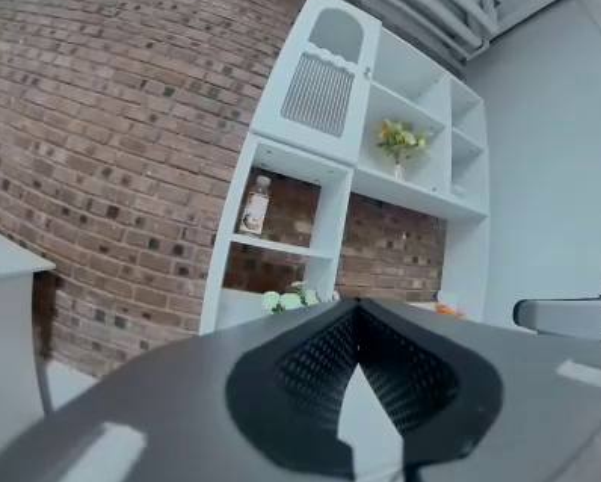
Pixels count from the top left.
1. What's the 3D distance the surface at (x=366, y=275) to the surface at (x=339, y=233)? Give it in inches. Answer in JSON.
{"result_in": 18.0}
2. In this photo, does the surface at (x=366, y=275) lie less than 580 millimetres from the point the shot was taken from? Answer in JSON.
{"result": false}
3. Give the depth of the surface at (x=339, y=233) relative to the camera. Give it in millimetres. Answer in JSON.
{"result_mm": 595}
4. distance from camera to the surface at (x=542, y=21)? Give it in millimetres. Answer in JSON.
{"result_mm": 481}
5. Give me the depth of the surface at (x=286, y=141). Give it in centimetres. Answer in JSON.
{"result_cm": 53.9}
